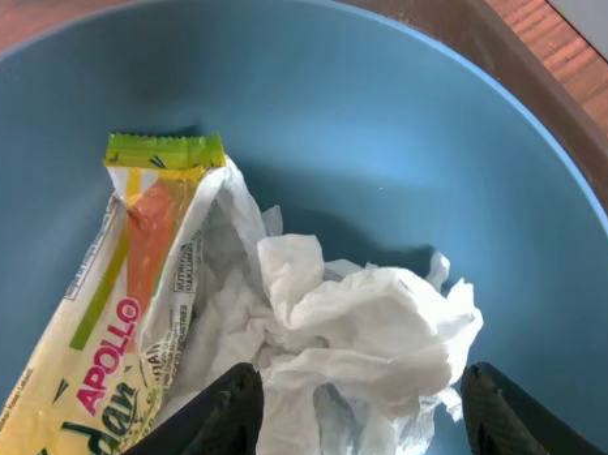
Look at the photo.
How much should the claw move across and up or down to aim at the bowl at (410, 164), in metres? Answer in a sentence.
Jog 0.017 meters right and 0.034 meters up.
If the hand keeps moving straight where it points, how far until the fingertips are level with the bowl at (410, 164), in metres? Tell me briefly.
Looks like 0.056 meters.
